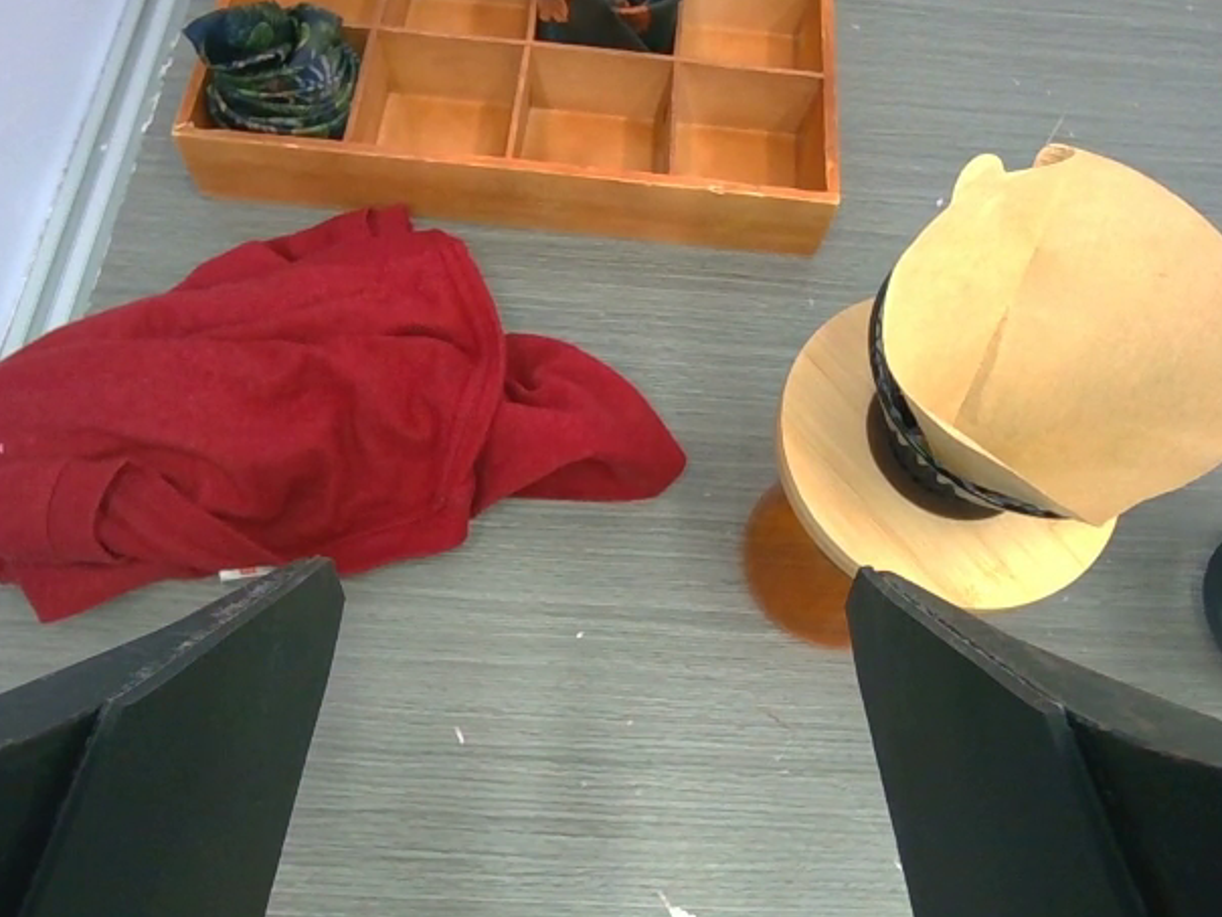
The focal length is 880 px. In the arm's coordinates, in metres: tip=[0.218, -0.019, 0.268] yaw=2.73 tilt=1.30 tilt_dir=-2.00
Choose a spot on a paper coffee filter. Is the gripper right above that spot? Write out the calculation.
Paper coffee filter: at (1083, 339)
Where the gripper would land: (556, 764)
Gap right in the picture ≈ 0.156 m
Gap up in the picture ≈ 0.105 m
Picture right, in the arm's axes = (cos(yaw), sin(yaw)) = (cos(2.73), sin(2.73)) = (-0.916, 0.400)
Picture up, in the arm's axes = (-sin(yaw), cos(yaw)) = (-0.400, -0.916)
Move = gap right × picture right + gap up × picture up = 0.156 × (-0.916, 0.400) + 0.105 × (-0.400, -0.916) = (-0.185, -0.034) m
Goal = tip + move = (0.218, -0.019) + (-0.185, -0.034) = (0.033, -0.053) m
Distance to move = √((-0.185)² + (-0.034)²) = 0.188 m
Lined up (within 0.02 m)? 0.188 ≥ 0.02, so no
